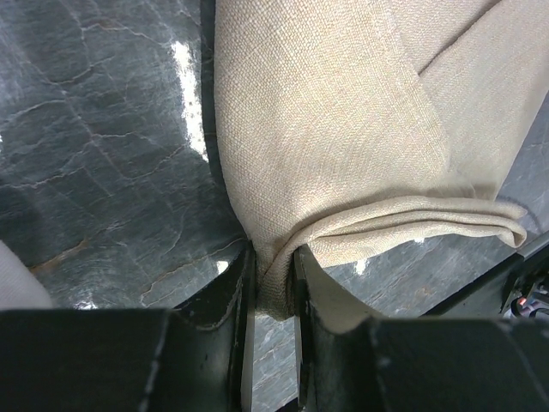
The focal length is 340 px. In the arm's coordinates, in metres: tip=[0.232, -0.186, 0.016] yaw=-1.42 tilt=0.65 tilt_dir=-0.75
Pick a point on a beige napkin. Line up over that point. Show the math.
Beige napkin: pixel (343, 112)
Going straight down, the gripper lands at: (275, 249)
Offset right in the image ≈ 0.039 m
Offset up in the image ≈ 0.055 m
Image right, in the arm's axes = (cos(yaw), sin(yaw)) = (cos(-1.42), sin(-1.42)) = (0.150, -0.989)
Image up, in the arm's axes = (-sin(yaw), cos(yaw)) = (0.989, 0.150)
Move = offset right × image right + offset up × image up = 0.039 × (0.150, -0.989) + 0.055 × (0.989, 0.150) = (0.060, -0.030) m
Goal = tip + move = (0.232, -0.186) + (0.060, -0.030) = (0.292, -0.216) m
Length of the move = √(0.060² + (-0.030)²) = 0.067 m
Lined up before moving (within 0.02 m)? 0.067 ≥ 0.02, so no
